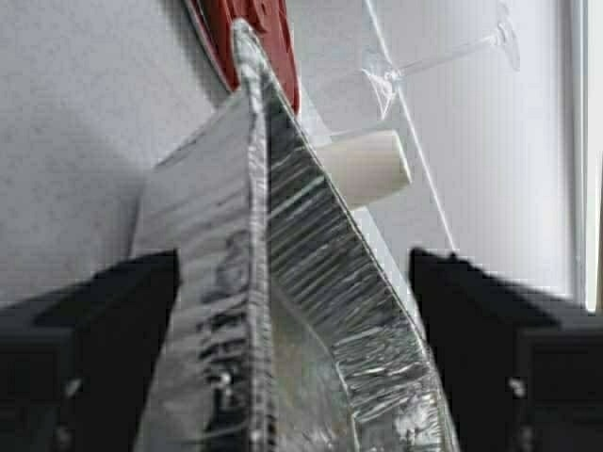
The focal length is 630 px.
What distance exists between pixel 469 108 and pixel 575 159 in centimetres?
18.3

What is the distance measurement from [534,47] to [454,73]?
0.079 meters

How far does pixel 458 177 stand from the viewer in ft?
2.480

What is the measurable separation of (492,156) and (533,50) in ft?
0.493

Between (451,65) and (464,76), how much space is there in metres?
0.025

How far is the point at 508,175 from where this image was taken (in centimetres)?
76.9

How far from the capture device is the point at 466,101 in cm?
65.5

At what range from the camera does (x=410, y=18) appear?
564 millimetres

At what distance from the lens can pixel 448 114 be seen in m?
0.666

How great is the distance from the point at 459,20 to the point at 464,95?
0.091 m

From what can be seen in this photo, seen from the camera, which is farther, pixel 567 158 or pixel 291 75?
pixel 567 158

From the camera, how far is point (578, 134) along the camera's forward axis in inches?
28.38

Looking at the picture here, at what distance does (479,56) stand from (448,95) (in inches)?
1.93

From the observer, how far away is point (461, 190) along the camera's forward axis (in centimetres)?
77.8

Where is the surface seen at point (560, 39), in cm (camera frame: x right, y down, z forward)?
(24.8, -20.1, 60.6)

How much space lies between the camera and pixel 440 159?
72.7 centimetres

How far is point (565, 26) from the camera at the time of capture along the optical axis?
1.951ft

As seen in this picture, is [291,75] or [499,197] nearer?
[291,75]

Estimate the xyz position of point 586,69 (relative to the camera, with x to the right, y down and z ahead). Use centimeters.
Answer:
(28.9, -18.2, 64.0)

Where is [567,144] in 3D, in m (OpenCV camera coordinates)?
(0.309, -0.120, 0.734)
